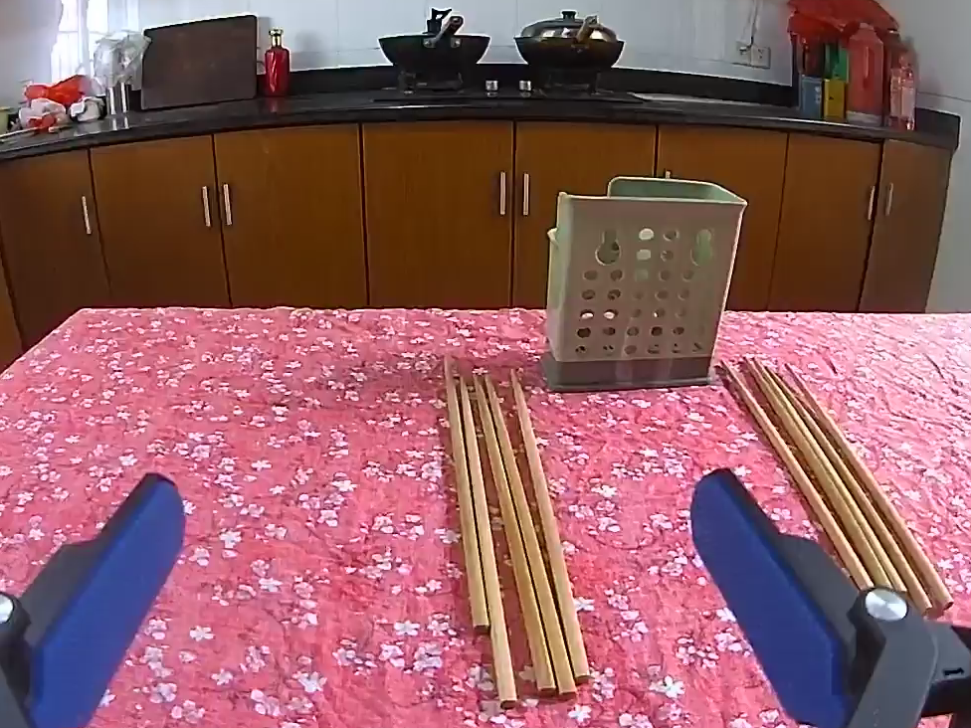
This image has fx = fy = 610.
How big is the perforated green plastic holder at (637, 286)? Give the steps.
Real size ≈ 16.0 cm
Edges: (641, 387), (649, 179)
Size in the image = √((649 − 641)² + (387 − 179)²) = 208 px
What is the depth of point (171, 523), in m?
0.103
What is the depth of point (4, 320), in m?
1.578
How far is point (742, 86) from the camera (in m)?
2.016
